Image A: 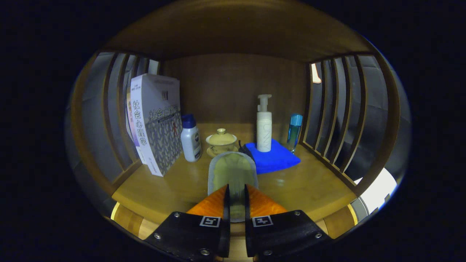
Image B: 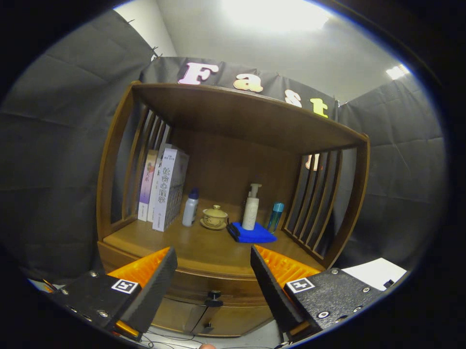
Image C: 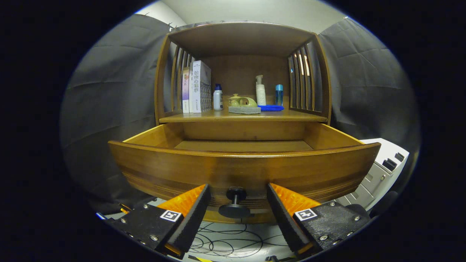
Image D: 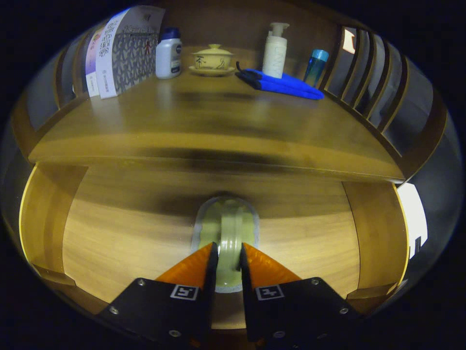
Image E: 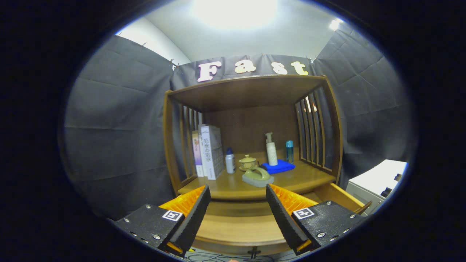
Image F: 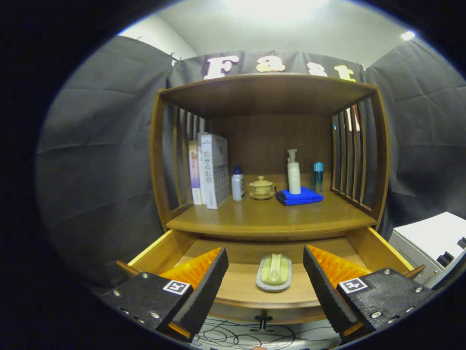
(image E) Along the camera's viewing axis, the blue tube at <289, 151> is 524 millimeters out.
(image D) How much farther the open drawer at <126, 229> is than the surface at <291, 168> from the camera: 45 millimeters.
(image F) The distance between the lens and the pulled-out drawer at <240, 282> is 274 millimeters.
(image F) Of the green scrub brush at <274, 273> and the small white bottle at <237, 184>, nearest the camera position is the green scrub brush.
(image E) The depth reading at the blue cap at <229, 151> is 521 millimeters.
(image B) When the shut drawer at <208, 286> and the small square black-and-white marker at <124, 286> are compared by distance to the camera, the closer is the small square black-and-white marker.
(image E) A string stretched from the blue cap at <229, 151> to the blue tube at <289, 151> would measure 283 millimeters.
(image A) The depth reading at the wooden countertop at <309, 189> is 191 millimeters.
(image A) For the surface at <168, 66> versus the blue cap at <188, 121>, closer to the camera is the blue cap at <188, 121>.
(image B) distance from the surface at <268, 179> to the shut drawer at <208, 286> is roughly 472 millimeters
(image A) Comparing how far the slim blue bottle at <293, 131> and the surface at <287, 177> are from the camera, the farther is the slim blue bottle at <293, 131>.
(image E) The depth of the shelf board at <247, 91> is 398 millimeters.
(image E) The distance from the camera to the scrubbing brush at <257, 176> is 383 millimeters.
